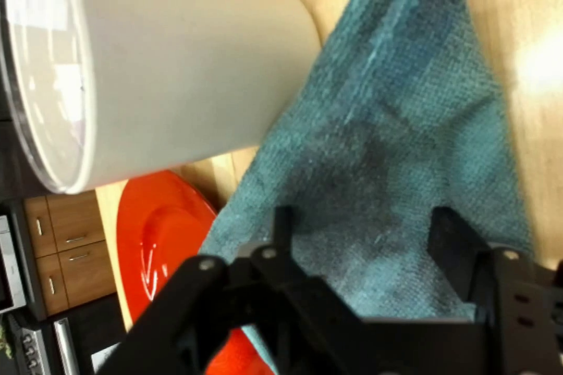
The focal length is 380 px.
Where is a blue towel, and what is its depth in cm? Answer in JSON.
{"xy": [370, 141], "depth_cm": 15.2}
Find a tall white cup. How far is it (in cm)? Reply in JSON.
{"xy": [188, 77], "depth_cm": 13.4}
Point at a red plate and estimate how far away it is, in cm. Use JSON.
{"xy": [160, 229], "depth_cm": 36.7}
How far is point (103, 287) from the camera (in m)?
2.340
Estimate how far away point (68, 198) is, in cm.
226.7
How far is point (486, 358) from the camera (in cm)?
8.3
